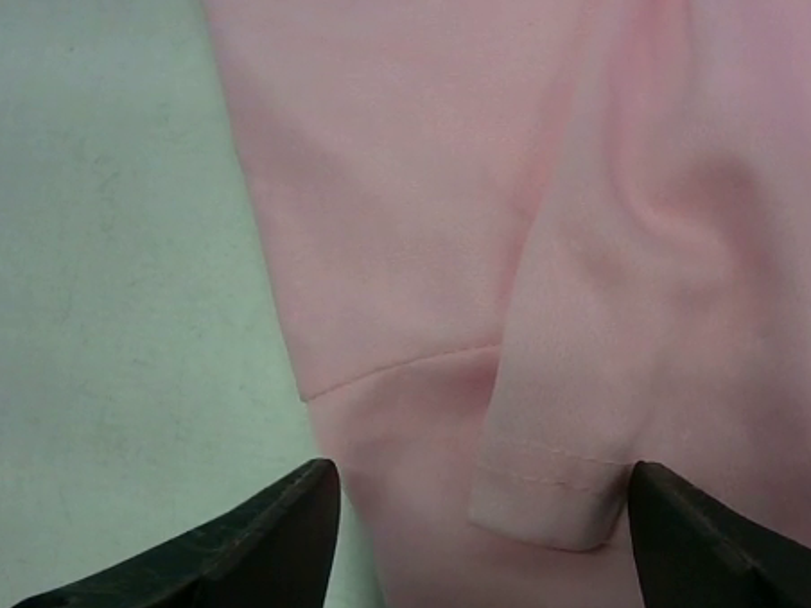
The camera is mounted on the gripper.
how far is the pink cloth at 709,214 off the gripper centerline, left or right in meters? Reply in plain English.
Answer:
The left/right displacement of the pink cloth at 709,214 relative to the tool tip is 0.050 meters right.
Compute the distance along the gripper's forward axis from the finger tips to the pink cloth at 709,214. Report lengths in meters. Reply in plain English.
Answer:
For the fingertips to be even with the pink cloth at 709,214, the arm must advance 0.040 meters.
